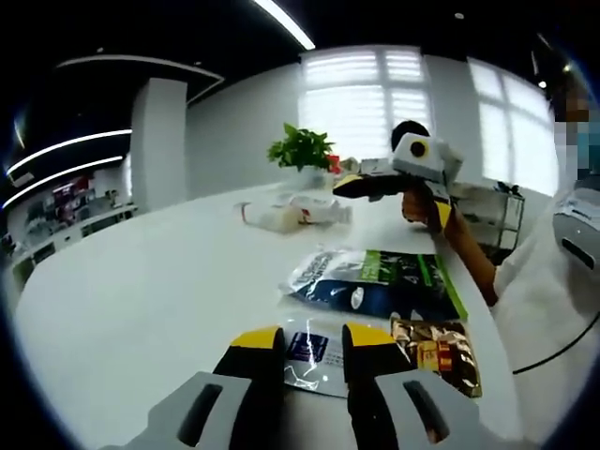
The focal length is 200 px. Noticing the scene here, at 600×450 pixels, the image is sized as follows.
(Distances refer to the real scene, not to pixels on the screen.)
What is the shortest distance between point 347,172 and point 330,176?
614mm

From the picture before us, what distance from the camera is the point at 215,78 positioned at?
230.1 centimetres

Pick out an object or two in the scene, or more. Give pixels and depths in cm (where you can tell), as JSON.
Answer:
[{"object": "white table", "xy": [141, 301]}, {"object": "blue label", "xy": [314, 353], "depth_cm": 10.7}, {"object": "potted green plant", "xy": [303, 148], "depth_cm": 97.7}, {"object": "green-and-dark pouch", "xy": [381, 281], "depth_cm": 17.2}, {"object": "brown foil packet", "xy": [439, 352], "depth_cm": 8.9}]

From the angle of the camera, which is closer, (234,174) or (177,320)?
(177,320)

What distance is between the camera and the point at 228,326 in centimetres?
12.8

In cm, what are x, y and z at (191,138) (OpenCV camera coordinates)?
(-225.8, -188.6, 295.9)

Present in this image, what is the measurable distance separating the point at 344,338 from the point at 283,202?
11.40 inches

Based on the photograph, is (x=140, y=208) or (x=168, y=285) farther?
(x=140, y=208)

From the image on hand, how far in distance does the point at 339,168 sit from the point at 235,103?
2.293 m

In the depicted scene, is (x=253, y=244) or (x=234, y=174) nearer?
(x=253, y=244)

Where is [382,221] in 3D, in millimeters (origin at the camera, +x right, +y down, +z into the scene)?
(146, -31, 379)

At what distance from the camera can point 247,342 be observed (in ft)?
0.274

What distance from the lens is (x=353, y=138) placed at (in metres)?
2.219

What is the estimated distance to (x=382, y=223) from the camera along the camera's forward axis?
0.362m

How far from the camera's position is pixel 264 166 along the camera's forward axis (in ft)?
8.720

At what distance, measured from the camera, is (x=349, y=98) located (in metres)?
2.062

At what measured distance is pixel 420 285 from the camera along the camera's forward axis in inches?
6.35

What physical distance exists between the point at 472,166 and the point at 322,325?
267.6 centimetres
